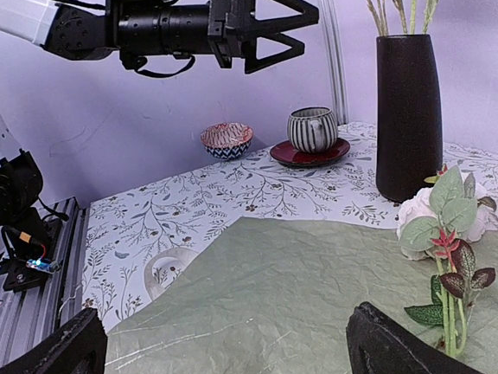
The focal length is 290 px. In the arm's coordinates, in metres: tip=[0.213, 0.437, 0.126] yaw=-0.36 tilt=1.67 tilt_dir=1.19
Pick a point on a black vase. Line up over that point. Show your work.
Black vase: at (408, 103)
Spot straight below the gripper: below the image
Error right in the image: about 0.231 m
Error up in the image: about 0.239 m
Image right, in the arm's axes = (cos(yaw), sin(yaw)) = (cos(-0.36), sin(-0.36)) = (0.936, -0.352)
Image up, in the arm's axes = (-sin(yaw), cos(yaw)) = (0.352, 0.936)
Move = error right * image right + error up * image up = 0.231 * (0.936, -0.352) + 0.239 * (0.352, 0.936) = (0.300, 0.142) m
New position = tip + move = (0.213, 0.437) + (0.300, 0.142) = (0.513, 0.579) m
Distance to move = sqrt(0.300^2 + 0.142^2) = 0.332 m
Lined up before moving (within 0.02 m)? 0.332 >= 0.02, so no
